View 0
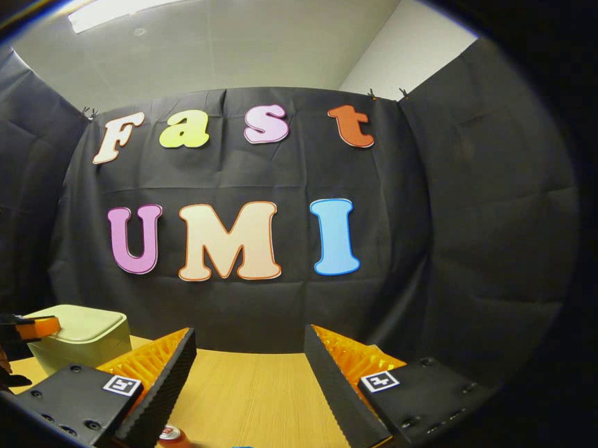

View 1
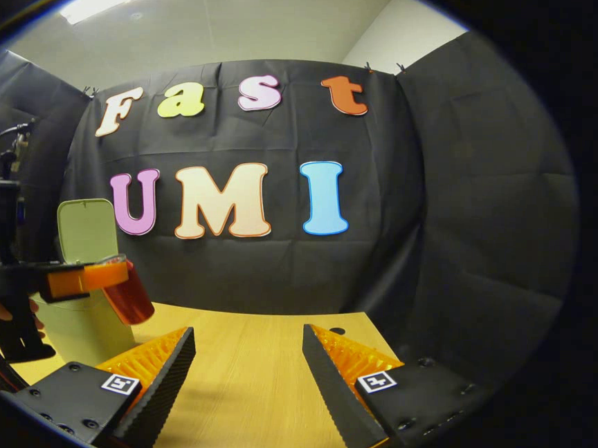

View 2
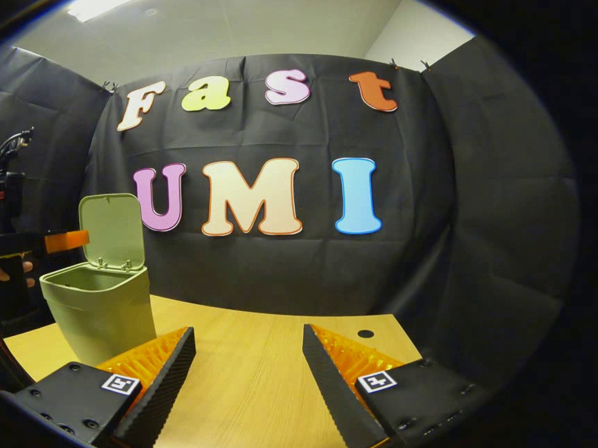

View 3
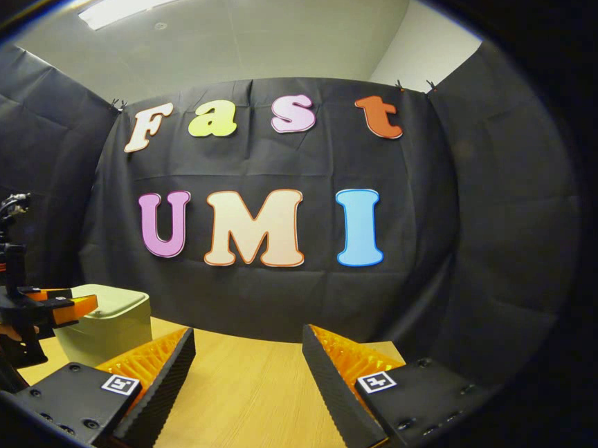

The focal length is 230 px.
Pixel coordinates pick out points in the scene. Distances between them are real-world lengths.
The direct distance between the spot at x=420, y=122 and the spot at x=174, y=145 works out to 116.8 cm.
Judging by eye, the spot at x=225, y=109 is 90.0 cm from the camera.
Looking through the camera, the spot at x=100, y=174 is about 81.9 cm away.
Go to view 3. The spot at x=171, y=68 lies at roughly 151.1 cm from the camera.
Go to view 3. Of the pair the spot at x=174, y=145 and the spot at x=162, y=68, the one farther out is the spot at x=162, y=68.
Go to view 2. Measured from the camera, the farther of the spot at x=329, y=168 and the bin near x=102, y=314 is the spot at x=329, y=168.
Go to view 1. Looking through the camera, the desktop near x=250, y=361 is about 44.8 cm away.
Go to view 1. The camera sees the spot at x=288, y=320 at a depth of 70.2 cm.
